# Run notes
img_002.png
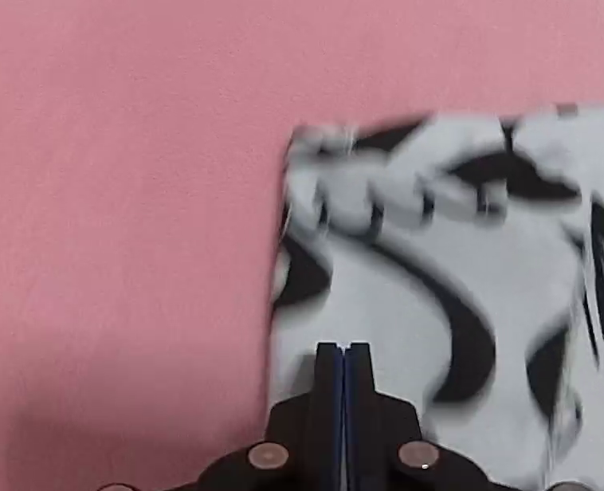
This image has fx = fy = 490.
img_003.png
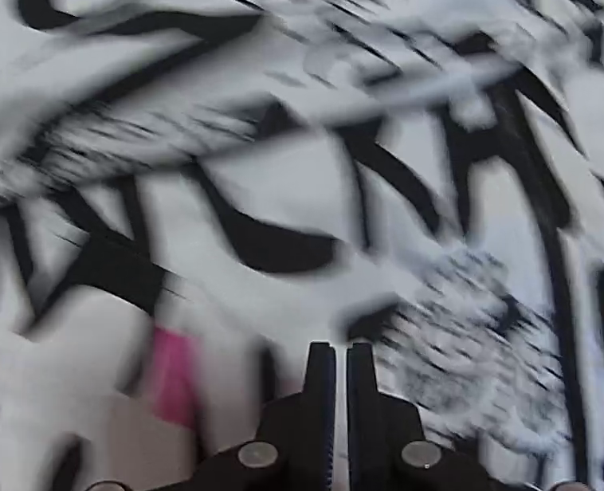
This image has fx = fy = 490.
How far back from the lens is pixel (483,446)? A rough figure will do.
The z-distance from the camera to pixel (483,446) is 200 mm.
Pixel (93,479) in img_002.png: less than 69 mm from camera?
no
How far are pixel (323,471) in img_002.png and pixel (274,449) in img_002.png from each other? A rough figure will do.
distance from pixel (323,471) in img_002.png to pixel (274,449) in img_002.png is roughly 10 mm
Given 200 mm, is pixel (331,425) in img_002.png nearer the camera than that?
yes
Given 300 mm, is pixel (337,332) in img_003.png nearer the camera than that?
yes
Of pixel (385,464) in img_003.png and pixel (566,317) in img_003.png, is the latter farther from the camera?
yes
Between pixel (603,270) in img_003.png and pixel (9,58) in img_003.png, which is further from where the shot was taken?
Of pixel (9,58) in img_003.png and pixel (603,270) in img_003.png, the camera is farther from pixel (603,270) in img_003.png.
